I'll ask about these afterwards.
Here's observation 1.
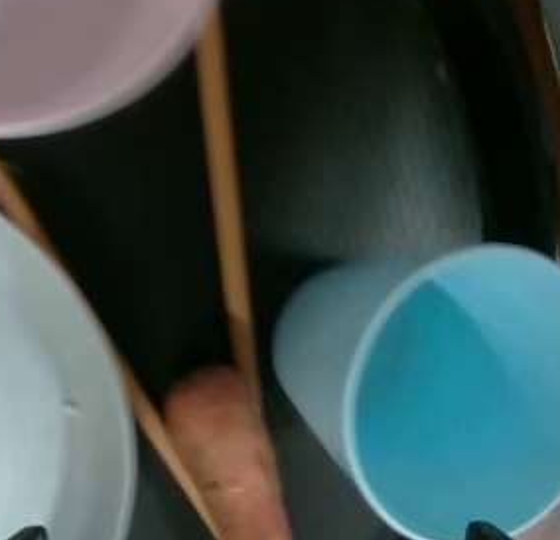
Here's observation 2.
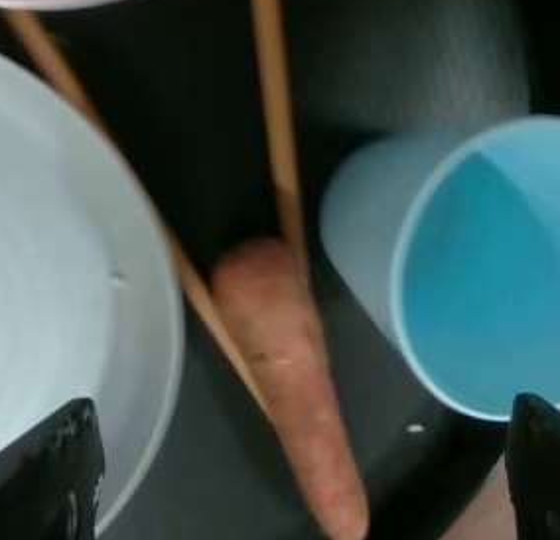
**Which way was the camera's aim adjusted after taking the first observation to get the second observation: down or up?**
down

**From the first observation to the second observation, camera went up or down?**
down

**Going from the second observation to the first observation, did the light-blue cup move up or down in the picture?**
down

